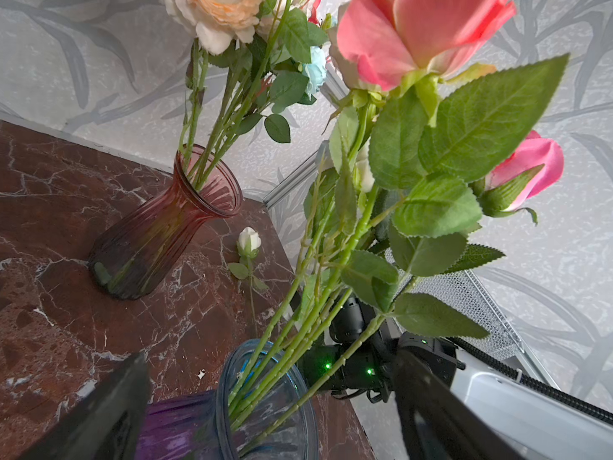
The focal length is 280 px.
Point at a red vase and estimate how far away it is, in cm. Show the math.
Pixel: (135, 252)
Endpoints: (106, 291), (224, 164)
Size in the image = √((224 - 106)² + (291 - 164)²) = 173 px
Actual size ≈ 22.6 cm
Distance = focal length · actual size / size in the image = 280 · 22.6 / 173 = 36.6 cm
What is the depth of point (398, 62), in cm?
12.9
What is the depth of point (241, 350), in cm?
21.9
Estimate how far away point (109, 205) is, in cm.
47.5
